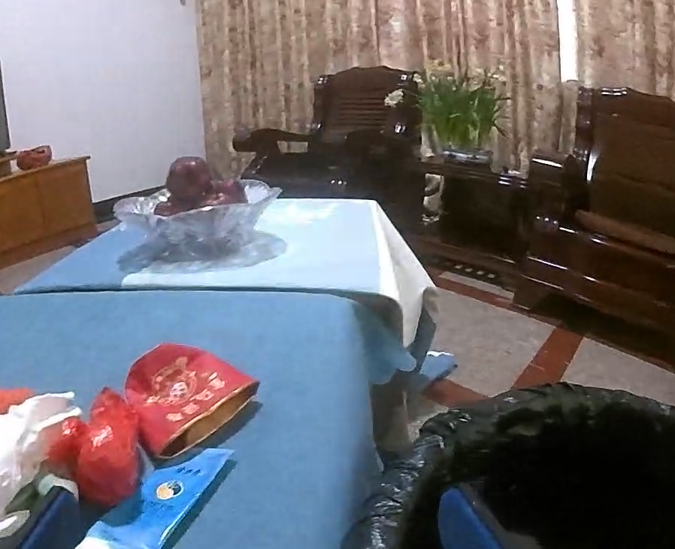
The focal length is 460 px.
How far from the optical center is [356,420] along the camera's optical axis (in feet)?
1.102

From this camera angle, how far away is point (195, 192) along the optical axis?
67.6 centimetres

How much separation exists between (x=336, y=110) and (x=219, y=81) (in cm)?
145.7

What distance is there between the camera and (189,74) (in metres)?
3.725

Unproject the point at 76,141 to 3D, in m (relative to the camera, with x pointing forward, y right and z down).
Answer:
(2.994, -1.893, -1.094)

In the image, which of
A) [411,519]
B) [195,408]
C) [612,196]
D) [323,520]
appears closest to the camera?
[411,519]

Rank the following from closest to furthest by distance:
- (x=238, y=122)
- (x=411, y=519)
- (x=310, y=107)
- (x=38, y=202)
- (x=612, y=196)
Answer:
(x=411, y=519) < (x=612, y=196) < (x=38, y=202) < (x=310, y=107) < (x=238, y=122)

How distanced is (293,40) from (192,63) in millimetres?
1161

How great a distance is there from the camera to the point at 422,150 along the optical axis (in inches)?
105.22

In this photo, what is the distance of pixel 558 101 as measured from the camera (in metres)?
2.120

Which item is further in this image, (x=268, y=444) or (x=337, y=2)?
(x=337, y=2)

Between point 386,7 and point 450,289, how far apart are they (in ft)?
6.029

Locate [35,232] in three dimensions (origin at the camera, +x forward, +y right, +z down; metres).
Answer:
(2.609, -1.975, -0.365)

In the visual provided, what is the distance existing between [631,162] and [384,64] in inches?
61.24

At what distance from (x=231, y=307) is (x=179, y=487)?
28.3 centimetres

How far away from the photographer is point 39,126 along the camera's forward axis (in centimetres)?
272.3

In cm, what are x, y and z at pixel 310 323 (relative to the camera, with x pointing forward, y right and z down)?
(47.8, -2.8, 5.0)

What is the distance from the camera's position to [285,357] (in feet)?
1.355

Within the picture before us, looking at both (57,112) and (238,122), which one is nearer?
(57,112)

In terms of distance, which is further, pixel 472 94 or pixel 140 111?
pixel 140 111

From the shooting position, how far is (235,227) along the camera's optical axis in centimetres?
66.5

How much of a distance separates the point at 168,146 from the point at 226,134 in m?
0.508

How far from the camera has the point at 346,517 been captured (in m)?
0.241
